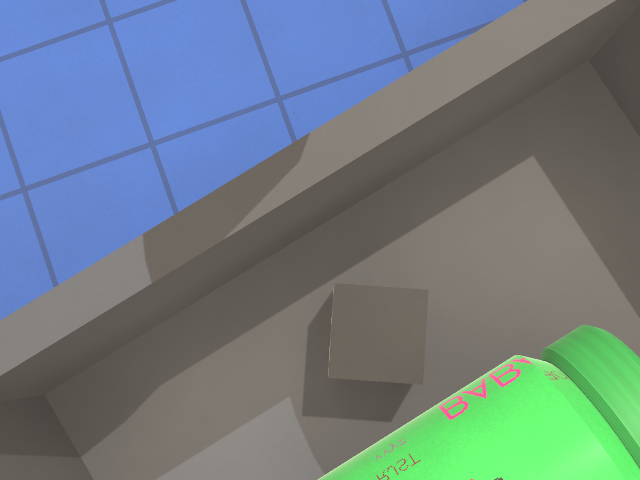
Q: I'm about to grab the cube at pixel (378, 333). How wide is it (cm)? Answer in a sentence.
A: I'd put it at 2.4 cm.
